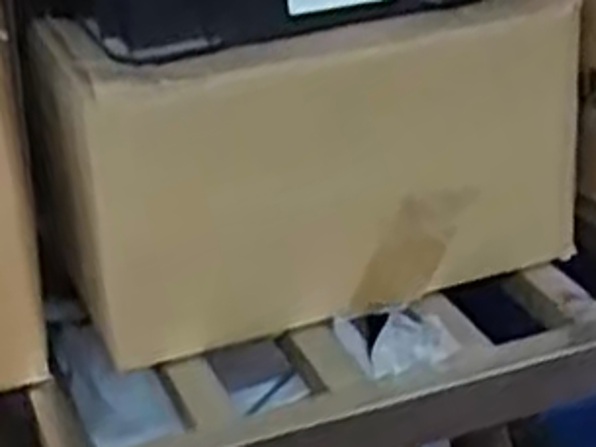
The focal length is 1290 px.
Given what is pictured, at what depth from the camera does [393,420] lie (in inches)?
29.18

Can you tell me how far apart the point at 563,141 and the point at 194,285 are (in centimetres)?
25.9

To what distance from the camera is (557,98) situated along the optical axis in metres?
0.815

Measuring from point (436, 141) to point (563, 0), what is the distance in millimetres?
117

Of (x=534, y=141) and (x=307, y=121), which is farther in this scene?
(x=534, y=141)

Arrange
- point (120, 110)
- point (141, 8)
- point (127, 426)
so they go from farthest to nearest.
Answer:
point (127, 426), point (141, 8), point (120, 110)

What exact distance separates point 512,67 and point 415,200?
0.101 m

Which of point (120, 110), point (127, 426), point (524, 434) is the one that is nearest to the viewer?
point (120, 110)

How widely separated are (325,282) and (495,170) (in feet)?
0.424

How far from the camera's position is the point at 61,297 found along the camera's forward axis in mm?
1046

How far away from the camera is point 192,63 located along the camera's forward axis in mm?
758

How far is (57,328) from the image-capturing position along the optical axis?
3.352ft

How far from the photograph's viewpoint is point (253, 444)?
28.02 inches

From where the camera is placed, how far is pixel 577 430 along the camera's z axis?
3.368 ft

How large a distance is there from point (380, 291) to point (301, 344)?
6.1 cm

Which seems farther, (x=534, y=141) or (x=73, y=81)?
(x=534, y=141)

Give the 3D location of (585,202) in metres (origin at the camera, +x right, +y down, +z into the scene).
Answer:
(0.194, -0.015, 0.875)

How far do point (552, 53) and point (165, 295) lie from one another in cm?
27.8

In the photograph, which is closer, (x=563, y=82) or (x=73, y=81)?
(x=73, y=81)

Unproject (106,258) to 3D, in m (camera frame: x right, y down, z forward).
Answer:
(-0.109, 0.020, 0.733)

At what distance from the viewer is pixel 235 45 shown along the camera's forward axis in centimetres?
77.8

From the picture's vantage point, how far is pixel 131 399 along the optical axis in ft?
2.909

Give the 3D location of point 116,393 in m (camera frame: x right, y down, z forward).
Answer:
(-0.124, 0.116, 0.883)
